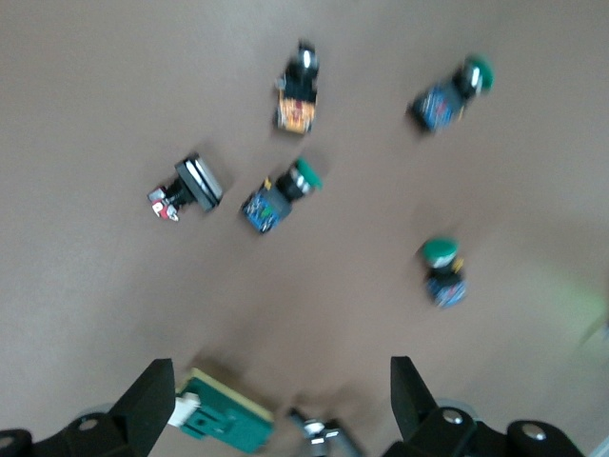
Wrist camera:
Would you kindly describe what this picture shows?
A robot gripper is positioned above a plain greyish-beige surface on which several small, colourful parts are scattered, slightly out of focus.

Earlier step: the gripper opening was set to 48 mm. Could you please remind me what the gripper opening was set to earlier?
The gripper opening was set to 48 mm.

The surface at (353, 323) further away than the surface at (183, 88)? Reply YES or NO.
YES

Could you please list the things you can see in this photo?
There are several small parts with dark bodies and coloured ends, a teal block-like part with a cream edge, a black and silver part, and two black gripper fingers.

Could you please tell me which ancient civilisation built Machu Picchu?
Machu Picchu was built by the Inca civilisation in the 15th century.

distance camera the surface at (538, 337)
It's 52.1 cm away.

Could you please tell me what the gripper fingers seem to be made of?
They seem to be made of black plastic or dark-coated metal, with metal screws.

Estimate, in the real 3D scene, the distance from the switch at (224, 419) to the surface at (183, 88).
Looks like 34.3 cm.

